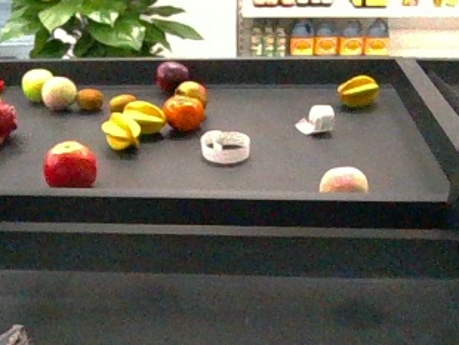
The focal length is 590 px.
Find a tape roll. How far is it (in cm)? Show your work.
Location: (222, 148)
Endpoints: (202, 148), (249, 148)
Size in pixels = 249 - 202 = 47 px
Actual size ≈ 9.2 cm
Distance from the camera = focal length · actual size / size in pixels = 590 · 9.2 / 47 = 115.5 cm
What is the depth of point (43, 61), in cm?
153.0
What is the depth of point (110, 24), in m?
2.112
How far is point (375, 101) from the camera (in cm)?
135.4
